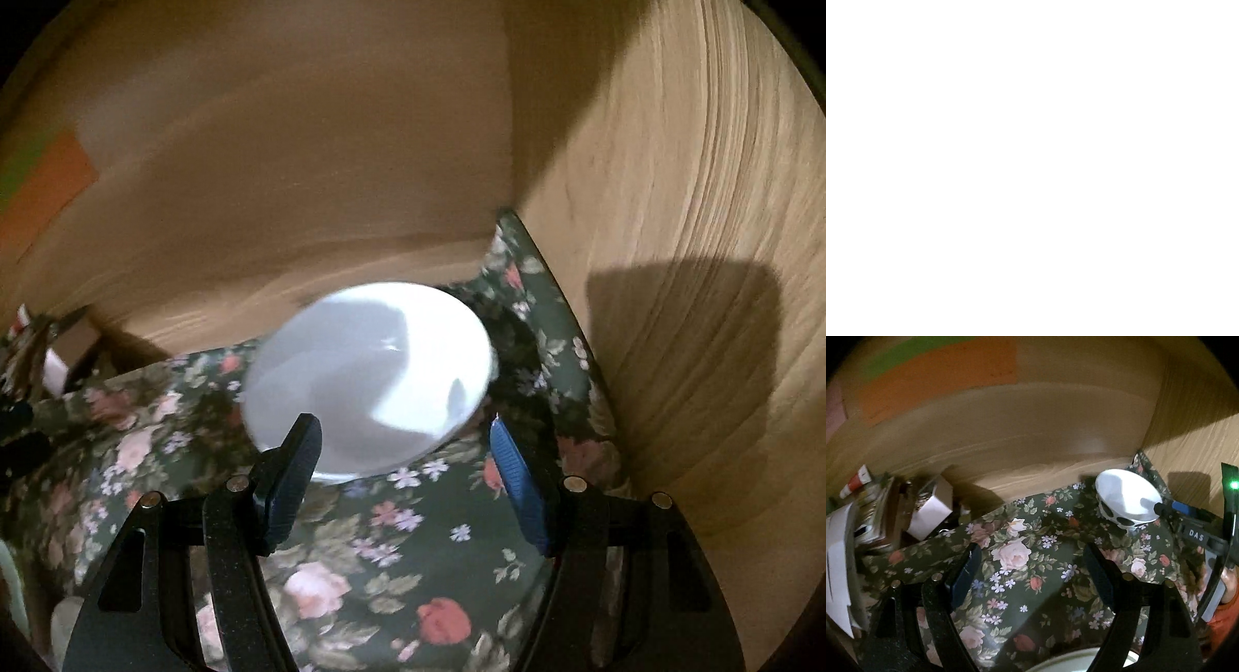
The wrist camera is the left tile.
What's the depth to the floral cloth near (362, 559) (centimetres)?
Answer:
about 14.1 centimetres
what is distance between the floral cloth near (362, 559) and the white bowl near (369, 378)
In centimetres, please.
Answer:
about 12.3 centimetres
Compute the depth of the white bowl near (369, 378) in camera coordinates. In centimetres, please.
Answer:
about 22.5 centimetres
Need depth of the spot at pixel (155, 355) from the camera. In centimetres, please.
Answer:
about 27.0 centimetres
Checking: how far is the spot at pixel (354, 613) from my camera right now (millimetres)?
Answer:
about 120 millimetres
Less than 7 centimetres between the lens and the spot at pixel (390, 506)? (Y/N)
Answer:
N
